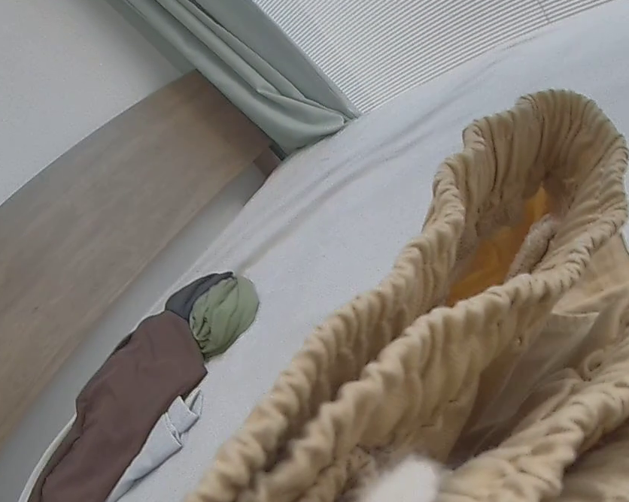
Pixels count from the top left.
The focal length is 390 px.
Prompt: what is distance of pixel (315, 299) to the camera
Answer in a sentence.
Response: It's roughly 15.7in from the lens.

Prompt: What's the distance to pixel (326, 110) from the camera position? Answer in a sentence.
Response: I'd say 51.0in.

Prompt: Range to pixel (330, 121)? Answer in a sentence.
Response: It's about 51.0in away.

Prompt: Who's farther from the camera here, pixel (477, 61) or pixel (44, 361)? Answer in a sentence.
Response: That would be pixel (477, 61).

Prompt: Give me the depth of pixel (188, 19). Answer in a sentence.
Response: It's 47.0in away.

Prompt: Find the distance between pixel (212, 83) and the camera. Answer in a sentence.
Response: That's 55.2in.

